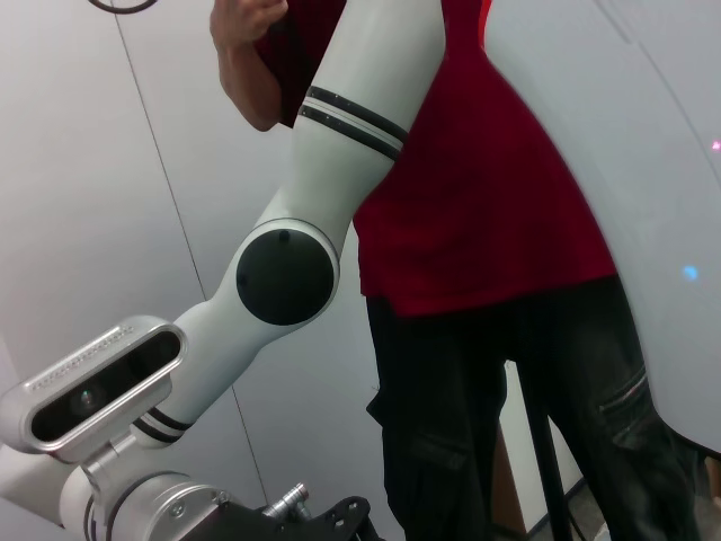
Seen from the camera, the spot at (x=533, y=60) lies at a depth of 328 millimeters.
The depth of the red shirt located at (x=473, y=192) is 859 millimeters.
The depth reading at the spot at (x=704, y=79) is 268 millimeters.
